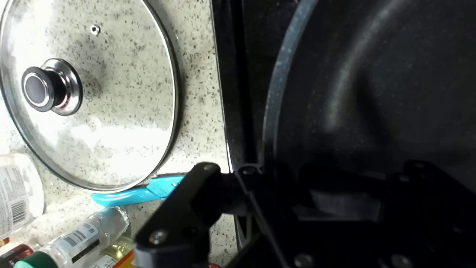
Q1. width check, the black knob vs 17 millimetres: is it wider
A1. Yes.

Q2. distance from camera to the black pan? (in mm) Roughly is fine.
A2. 160 millimetres.

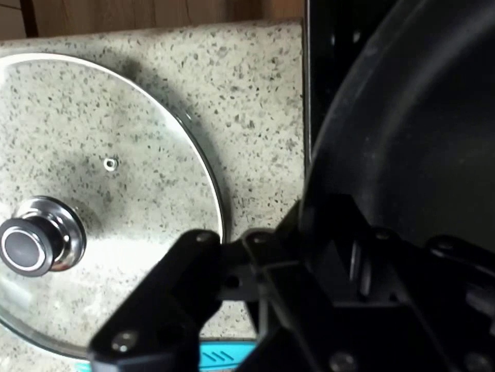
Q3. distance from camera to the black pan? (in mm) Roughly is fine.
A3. 168 millimetres.

